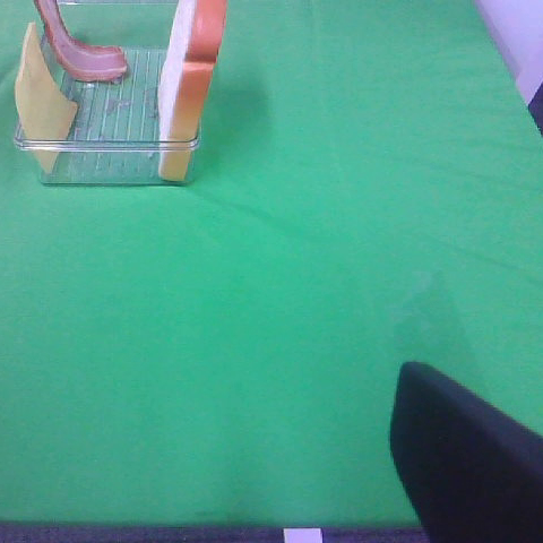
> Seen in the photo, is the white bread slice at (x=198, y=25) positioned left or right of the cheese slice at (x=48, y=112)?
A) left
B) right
B) right
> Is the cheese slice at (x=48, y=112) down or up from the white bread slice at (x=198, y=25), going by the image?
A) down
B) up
A) down
